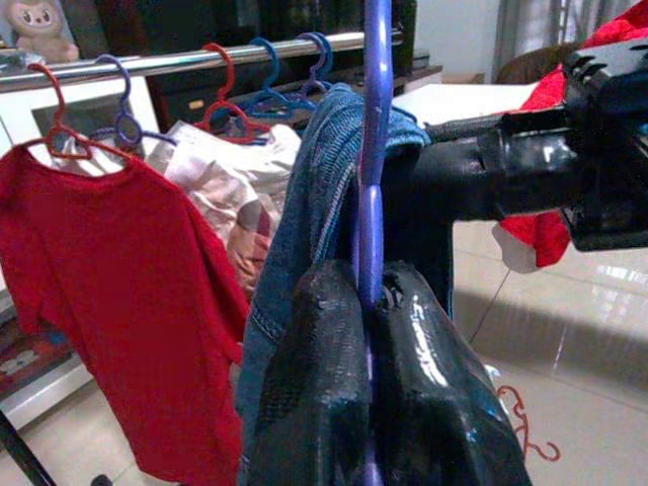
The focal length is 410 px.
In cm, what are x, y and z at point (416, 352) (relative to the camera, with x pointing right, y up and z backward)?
(1.4, -1.7, -6.3)

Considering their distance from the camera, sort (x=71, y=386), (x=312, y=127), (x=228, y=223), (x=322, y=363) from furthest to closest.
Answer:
(x=71, y=386)
(x=228, y=223)
(x=312, y=127)
(x=322, y=363)

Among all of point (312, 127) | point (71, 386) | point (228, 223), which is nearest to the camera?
point (312, 127)

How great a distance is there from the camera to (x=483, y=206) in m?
0.16

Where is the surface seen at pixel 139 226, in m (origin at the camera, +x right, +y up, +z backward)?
(-0.219, 0.020, -0.480)

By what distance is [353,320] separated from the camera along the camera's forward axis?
0.225 ft

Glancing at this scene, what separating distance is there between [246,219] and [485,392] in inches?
18.81

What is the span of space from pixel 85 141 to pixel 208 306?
0.23 meters

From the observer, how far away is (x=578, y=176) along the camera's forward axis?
0.511 ft

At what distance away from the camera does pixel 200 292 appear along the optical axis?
48.0cm

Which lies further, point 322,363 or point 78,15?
point 78,15

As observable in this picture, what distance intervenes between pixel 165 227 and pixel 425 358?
1.481 feet

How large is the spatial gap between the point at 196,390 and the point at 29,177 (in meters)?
0.35

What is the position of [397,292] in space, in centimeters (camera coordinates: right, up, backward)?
(1.3, -0.9, -7.5)

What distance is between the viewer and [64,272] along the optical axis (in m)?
0.57

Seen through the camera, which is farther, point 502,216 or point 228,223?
point 228,223

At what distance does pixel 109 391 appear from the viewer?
68.1 centimetres

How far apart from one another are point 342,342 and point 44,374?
1252 millimetres

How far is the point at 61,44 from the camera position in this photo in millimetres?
1041

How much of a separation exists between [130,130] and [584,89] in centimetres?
49.2

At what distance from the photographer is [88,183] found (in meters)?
0.48

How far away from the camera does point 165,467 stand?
716 mm

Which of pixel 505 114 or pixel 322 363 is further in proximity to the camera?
pixel 505 114
